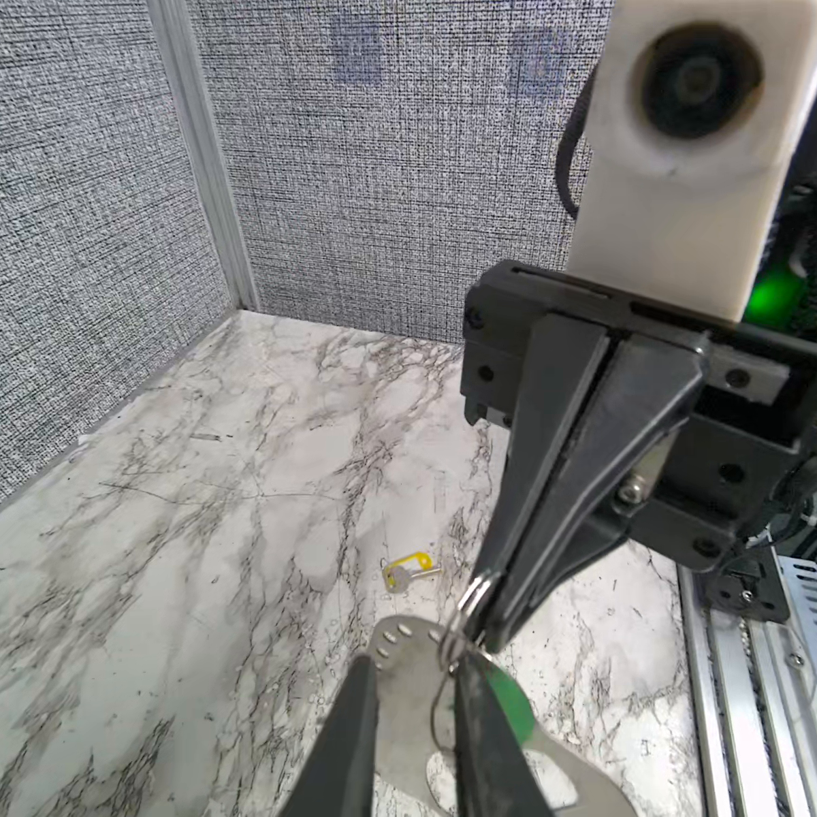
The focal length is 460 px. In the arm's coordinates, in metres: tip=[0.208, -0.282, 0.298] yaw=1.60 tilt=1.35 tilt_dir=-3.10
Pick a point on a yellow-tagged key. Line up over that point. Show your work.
Yellow-tagged key: pixel (410, 567)
Where the gripper would land: below the image
Gap right in the image ≈ -0.005 m
Gap up in the image ≈ 0.220 m
Image right, in the arm's axes = (cos(yaw), sin(yaw)) = (cos(1.60), sin(1.60)) = (-0.029, 1.000)
Image up, in the arm's axes = (-sin(yaw), cos(yaw)) = (-1.000, -0.029)
Move = gap right × image right + gap up × image up = -0.005 × (-0.029, 1.000) + 0.220 × (-1.000, -0.029) = (-0.220, -0.011) m
Goal = tip + move = (0.208, -0.282) + (-0.220, -0.011) = (-0.012, -0.293) m
Length of the move = √((-0.220)² + (-0.011)²) = 0.220 m
Lined up before moving (within 0.02 m)? 0.220 ≥ 0.02, so no
